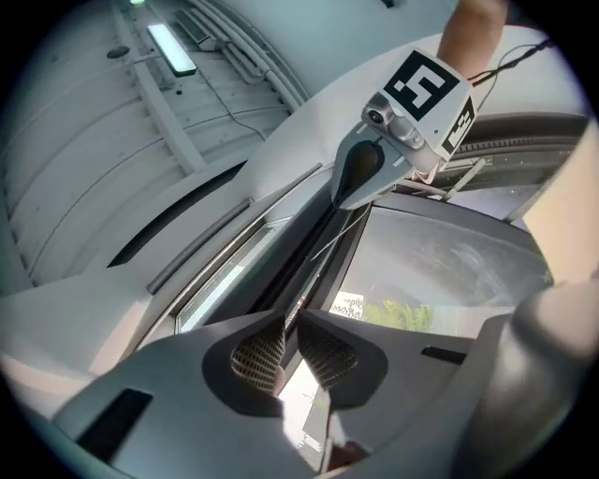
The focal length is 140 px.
The range offset of point (x=252, y=114) beyond point (x=214, y=294) is 24.8 inches.
Looking through the camera, point (x=357, y=292) is about 8.8 inches away.
Point (x=321, y=132) sits 15.5 inches from the camera.
The estimated distance from point (x=357, y=292) to point (x=372, y=205) is 10.8 inches.
Looking through the camera, point (x=420, y=152) is about 3.9 inches away.
